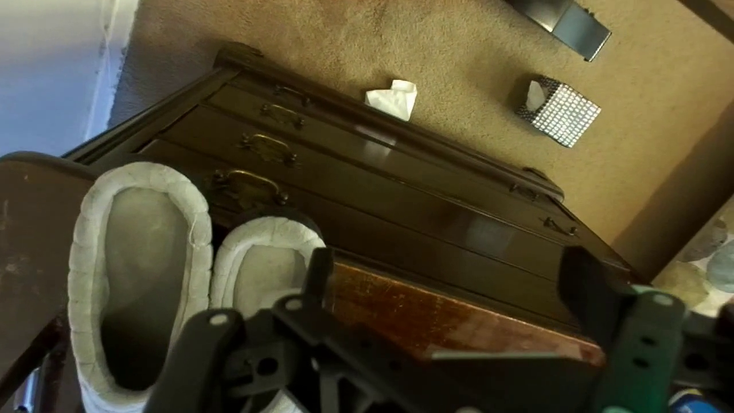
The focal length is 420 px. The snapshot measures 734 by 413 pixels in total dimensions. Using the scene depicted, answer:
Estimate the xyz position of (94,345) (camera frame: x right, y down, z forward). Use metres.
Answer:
(-0.177, 0.088, 0.272)

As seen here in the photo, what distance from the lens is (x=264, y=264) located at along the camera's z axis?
301 millimetres

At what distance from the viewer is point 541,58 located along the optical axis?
104.1 centimetres

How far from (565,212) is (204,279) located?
2.935ft

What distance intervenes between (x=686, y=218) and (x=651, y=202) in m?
0.130

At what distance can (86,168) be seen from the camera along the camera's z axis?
30.1cm

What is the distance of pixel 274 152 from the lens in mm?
538

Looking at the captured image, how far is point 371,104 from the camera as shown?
1.033 meters

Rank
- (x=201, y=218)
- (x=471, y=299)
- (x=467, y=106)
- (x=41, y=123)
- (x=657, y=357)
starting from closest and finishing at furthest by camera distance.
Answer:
(x=657, y=357) → (x=201, y=218) → (x=471, y=299) → (x=41, y=123) → (x=467, y=106)

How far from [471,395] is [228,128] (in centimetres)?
52.9

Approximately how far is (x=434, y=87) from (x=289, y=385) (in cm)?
101.9

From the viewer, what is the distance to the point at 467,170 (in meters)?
0.955

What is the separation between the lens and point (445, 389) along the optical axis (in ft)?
0.245

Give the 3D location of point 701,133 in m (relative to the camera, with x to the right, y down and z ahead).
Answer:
(0.906, -0.207, 1.150)

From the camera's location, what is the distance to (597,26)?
0.922 meters

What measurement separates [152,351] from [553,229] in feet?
2.288

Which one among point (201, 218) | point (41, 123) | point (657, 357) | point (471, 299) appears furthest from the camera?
point (41, 123)

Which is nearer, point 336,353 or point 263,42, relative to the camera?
point 336,353

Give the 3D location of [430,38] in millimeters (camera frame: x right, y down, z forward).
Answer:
(147, -406, 1003)

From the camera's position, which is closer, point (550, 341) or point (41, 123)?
point (550, 341)

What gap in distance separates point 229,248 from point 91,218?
0.273ft

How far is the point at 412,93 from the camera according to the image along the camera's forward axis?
103.7 cm

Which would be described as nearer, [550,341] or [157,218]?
[157,218]
